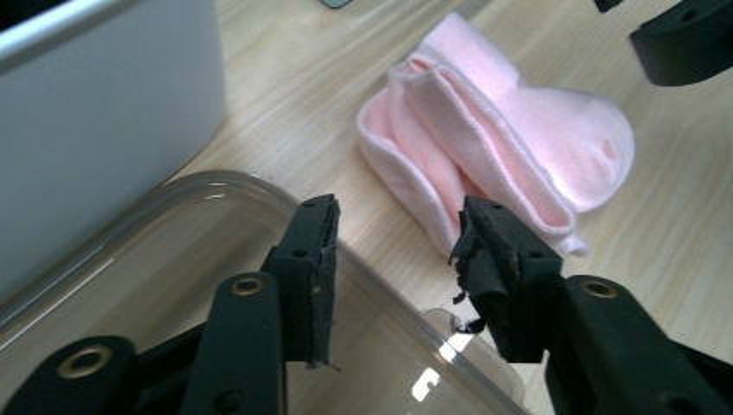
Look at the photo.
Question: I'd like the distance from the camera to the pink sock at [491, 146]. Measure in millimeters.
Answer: About 125 millimeters.

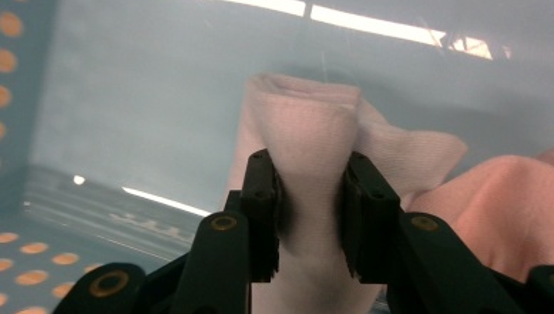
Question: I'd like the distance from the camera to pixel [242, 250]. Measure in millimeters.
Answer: About 61 millimeters.

